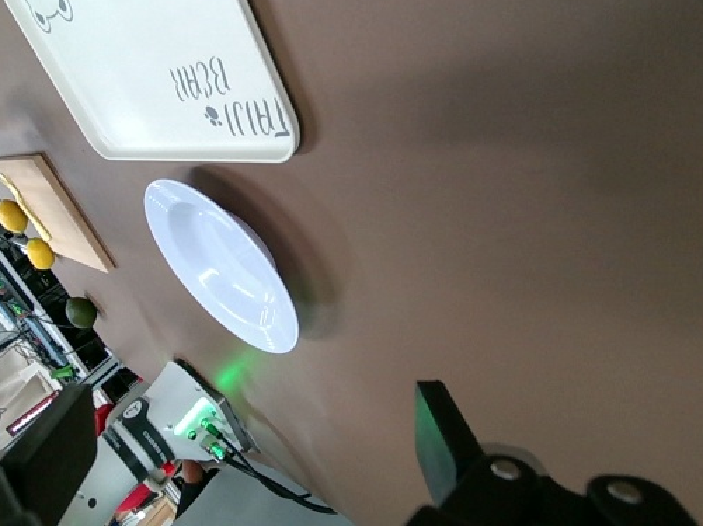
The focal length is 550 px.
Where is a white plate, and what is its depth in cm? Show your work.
Pixel: (219, 258)
Edges: (147, 187), (297, 337)
Size in pixels = √((297 − 147)² + (337 − 187)²) = 212 px
Real size ≈ 21.1 cm
Distance from the camera = focal length × real size / size in pixels = 550 × 21.1 / 212 = 54.7 cm
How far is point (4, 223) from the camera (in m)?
1.228
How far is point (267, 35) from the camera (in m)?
0.358
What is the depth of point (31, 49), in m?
0.662
